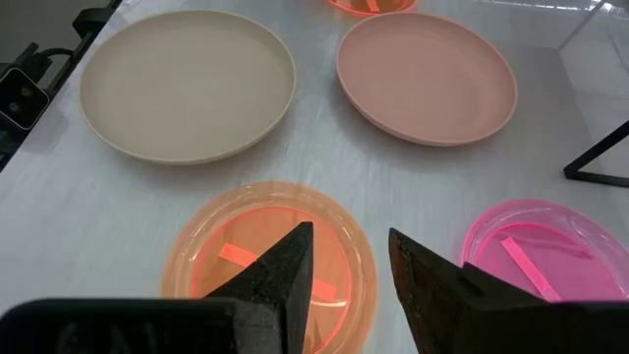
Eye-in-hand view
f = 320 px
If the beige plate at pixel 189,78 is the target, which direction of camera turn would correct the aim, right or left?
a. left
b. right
a. left
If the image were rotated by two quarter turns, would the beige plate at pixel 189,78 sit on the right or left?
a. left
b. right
b. right
